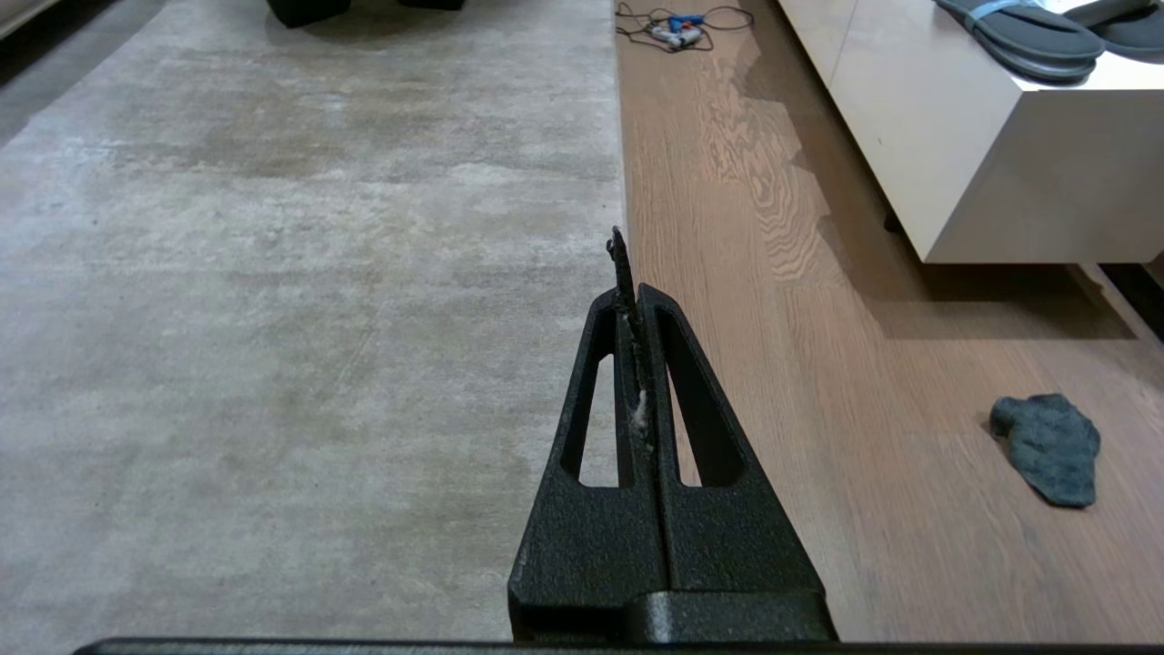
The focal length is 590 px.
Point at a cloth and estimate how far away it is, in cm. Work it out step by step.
Location: (1048, 430)
Opposite edges: (1022, 474), (1082, 414)
Size in the image = sqrt((1082 - 1022)^2 + (474 - 414)^2) = 85 px
Actual size ≈ 11.9 cm
Distance = focal length * actual size / size in the image = 590 * 11.9 / 85 = 82.6 cm
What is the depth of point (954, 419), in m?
0.88
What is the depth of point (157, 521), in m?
0.78
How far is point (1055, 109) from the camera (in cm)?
75.0
